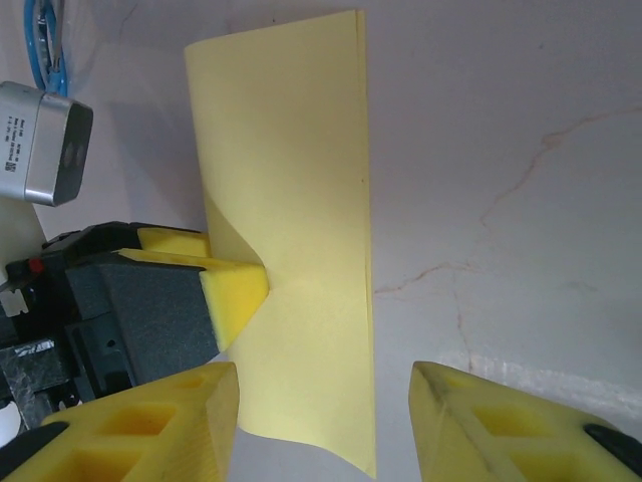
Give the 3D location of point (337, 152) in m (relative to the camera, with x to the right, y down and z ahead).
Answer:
(0.007, -0.036, 0.159)

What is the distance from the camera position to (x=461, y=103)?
119mm

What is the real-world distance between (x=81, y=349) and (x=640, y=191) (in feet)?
0.61

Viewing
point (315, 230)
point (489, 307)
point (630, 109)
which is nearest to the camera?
point (630, 109)

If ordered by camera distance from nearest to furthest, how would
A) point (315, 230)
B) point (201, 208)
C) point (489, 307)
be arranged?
point (489, 307)
point (315, 230)
point (201, 208)

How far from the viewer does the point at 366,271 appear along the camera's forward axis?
160mm

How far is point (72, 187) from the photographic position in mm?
171

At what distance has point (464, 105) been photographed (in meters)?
0.12

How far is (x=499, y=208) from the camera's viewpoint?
11.7 centimetres

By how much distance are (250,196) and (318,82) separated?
2.51 inches

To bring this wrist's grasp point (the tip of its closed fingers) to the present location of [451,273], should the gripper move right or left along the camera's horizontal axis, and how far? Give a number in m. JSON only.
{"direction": "right", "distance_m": 0.043}

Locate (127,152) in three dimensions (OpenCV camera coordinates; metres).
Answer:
(-0.164, -0.076, 0.337)

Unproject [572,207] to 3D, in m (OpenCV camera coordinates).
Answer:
(0.067, -0.009, 0.103)

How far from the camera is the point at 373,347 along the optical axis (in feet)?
0.54

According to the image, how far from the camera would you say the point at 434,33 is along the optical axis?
121 mm

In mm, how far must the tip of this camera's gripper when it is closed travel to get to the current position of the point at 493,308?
63

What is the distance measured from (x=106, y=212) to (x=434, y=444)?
0.43 meters

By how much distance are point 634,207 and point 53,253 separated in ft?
0.64

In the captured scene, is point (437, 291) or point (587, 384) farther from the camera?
point (437, 291)

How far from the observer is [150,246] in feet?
0.70

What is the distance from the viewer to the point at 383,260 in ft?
0.50

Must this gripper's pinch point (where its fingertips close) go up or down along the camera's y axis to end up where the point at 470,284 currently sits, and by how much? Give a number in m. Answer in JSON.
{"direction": "up", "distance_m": 0.019}

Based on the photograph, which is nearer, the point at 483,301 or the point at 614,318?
the point at 614,318

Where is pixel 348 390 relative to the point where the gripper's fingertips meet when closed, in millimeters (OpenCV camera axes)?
(12, 35, 87)

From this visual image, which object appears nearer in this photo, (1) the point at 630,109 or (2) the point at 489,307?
(1) the point at 630,109

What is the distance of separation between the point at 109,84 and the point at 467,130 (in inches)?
13.07

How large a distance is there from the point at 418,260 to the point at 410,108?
5.2cm
